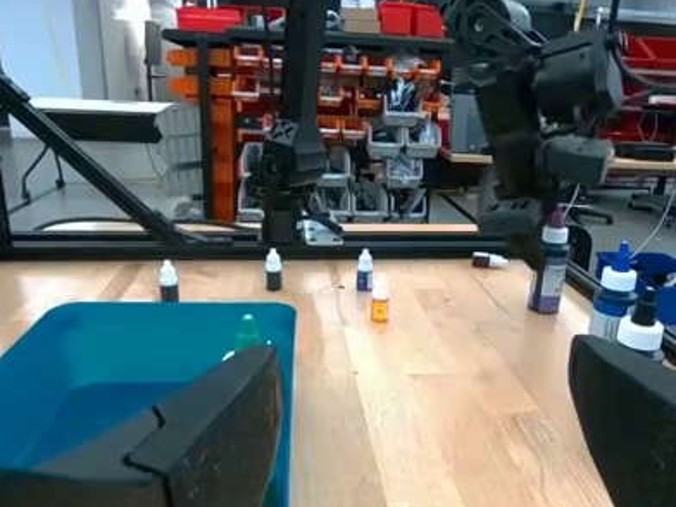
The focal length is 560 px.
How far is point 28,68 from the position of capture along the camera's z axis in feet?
13.899

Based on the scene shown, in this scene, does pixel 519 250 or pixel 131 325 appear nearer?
pixel 131 325

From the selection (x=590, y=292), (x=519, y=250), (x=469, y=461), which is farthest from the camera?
(x=590, y=292)

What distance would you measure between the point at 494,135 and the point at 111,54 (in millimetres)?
4351

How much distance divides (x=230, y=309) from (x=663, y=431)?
1.288ft

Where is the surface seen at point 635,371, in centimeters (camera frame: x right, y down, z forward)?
(4.6, 1.8, 8.3)

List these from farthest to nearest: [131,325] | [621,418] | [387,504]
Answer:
[131,325]
[387,504]
[621,418]

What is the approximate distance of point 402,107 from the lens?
226.6 centimetres

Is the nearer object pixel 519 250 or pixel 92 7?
pixel 519 250

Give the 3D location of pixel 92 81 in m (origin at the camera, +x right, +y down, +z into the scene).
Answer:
(-1.835, -1.285, 4.302)

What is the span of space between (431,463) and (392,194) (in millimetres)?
2051

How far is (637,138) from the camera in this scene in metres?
3.338

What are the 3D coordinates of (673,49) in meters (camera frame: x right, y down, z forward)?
(2.227, -1.358, 3.555)

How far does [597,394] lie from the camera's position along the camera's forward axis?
91mm

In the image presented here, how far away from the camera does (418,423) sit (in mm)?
412

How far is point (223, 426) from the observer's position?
0.239ft

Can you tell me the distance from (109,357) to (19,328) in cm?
15.9

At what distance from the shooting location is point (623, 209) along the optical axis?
4.129 meters

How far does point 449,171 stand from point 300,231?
220.6 centimetres

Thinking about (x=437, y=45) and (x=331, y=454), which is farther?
(x=437, y=45)

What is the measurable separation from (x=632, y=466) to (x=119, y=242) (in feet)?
2.476

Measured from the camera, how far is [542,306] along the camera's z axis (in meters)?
0.609

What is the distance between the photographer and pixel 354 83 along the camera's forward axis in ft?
7.468
